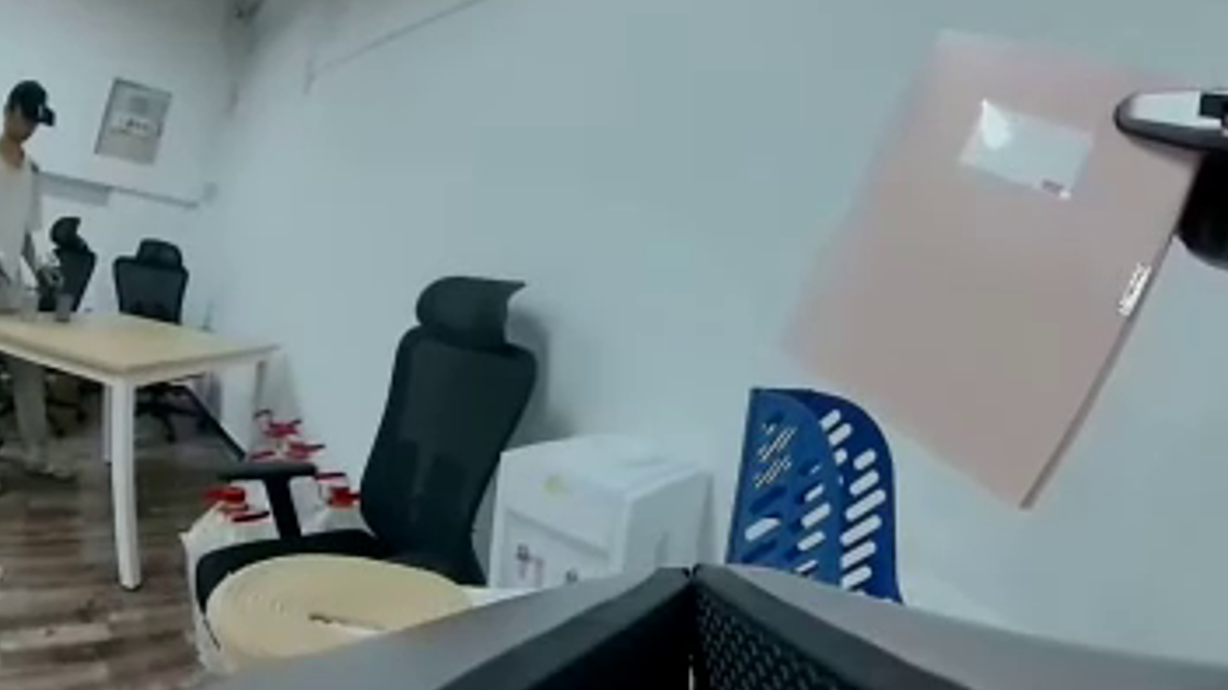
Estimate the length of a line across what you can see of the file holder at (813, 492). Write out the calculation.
Real size ≈ 14.3 cm
Opposite edges: (739, 478), (895, 502)
Size in the image = √((895 − 739)² + (502 − 478)²) = 158 px
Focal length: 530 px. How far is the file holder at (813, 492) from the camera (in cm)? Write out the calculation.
Depth = focal length × real size ÷ size in the image = 530 × 14.3 ÷ 158 = 48.0 cm
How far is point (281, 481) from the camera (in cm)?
110.1
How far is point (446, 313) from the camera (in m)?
1.264
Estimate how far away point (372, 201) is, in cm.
186.5
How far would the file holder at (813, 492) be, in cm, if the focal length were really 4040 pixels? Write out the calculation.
Depth = focal length × real size ÷ size in the image = 4040 × 14.3 ÷ 158 = 365.6 cm
